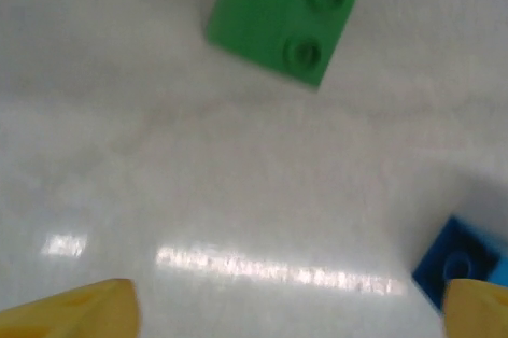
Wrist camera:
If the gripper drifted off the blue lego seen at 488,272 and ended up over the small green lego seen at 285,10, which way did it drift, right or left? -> Left.
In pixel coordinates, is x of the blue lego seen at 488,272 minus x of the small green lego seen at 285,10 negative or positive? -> Positive.
